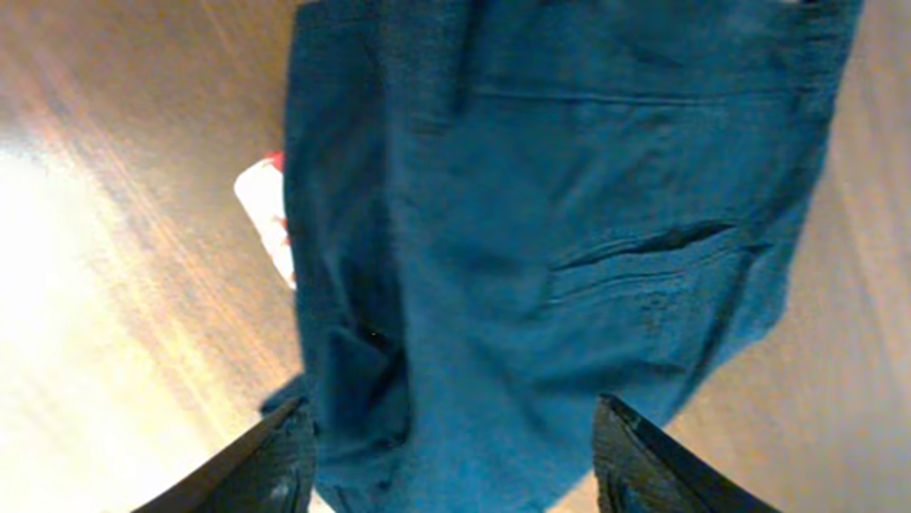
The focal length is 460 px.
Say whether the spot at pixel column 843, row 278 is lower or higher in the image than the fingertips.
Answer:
Higher
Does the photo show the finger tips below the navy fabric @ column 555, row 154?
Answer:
Yes
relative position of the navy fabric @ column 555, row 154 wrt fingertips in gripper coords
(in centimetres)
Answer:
Right 6.4 centimeters, then up 0.1 centimeters, then forward 22.5 centimeters
